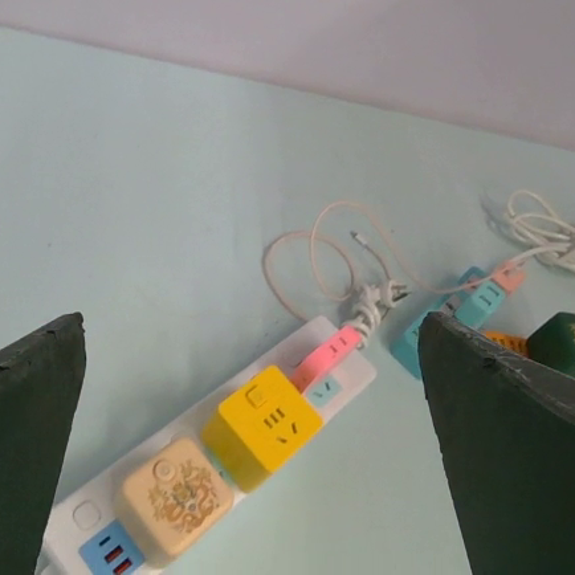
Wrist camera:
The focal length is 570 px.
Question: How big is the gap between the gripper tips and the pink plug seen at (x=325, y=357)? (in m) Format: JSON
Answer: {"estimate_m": 0.307}

